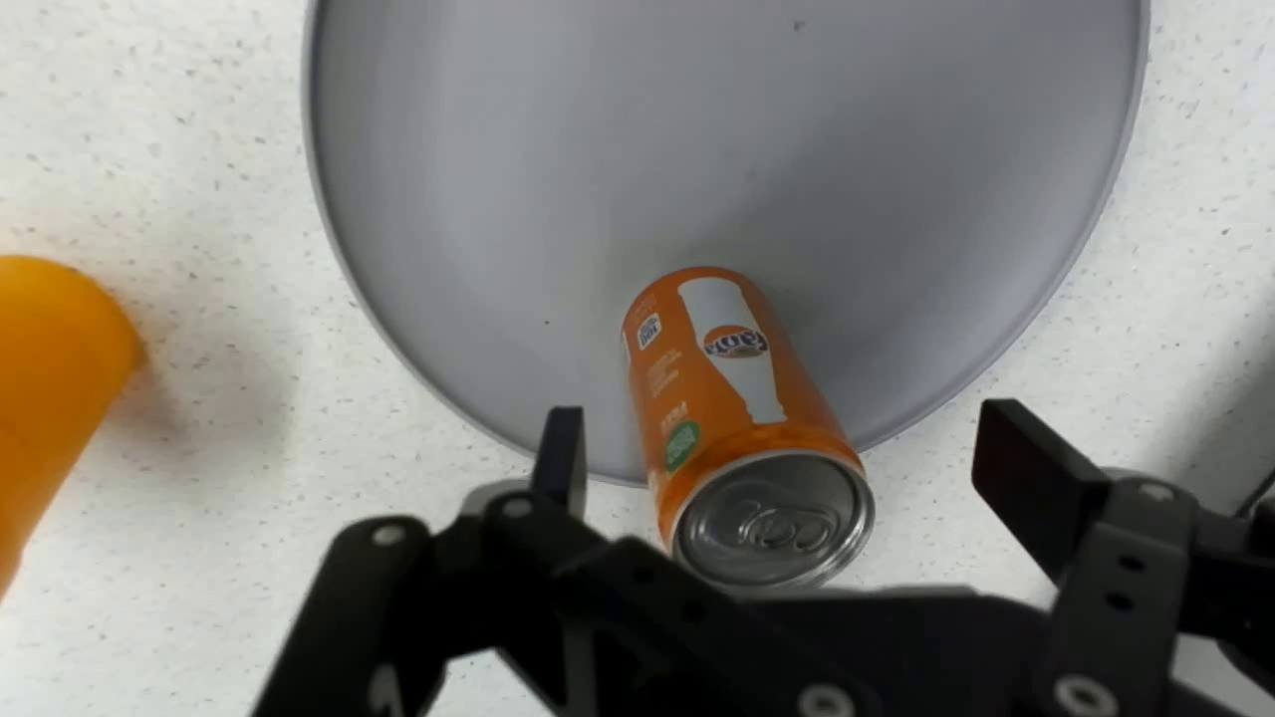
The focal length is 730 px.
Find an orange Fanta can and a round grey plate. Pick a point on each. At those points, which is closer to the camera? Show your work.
Orange Fanta can: pixel (727, 388), depth ≈ 19.6 cm
Round grey plate: pixel (499, 199), depth ≈ 24.0 cm
Depths: 19.6 < 24.0
Closer to the camera: orange Fanta can
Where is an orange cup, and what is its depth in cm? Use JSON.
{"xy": [51, 368], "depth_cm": 20.3}
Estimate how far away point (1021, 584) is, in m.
0.38
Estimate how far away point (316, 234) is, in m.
0.24
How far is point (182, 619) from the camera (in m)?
0.31
